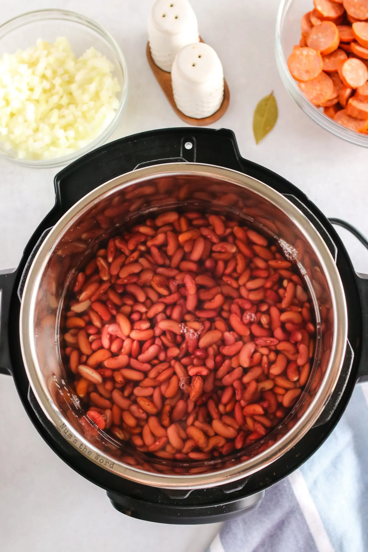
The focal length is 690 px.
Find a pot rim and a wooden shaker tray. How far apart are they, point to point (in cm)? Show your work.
Pot rim: pixel (253, 460), depth ≈ 47.8 cm
Wooden shaker tray: pixel (169, 94), depth ≈ 61.3 cm
Gap across the image ≈ 29.4 cm
Depth gap = 61.3 - 47.8 = 13.5 cm
Total distance = √(gap across the image² + depth gap²) = √(29.4² + 13.5²) = 32.4 cm
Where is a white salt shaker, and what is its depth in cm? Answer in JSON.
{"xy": [197, 80], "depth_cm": 55.6}
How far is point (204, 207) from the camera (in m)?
0.567
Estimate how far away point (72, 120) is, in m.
0.597
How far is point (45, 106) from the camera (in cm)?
59.8
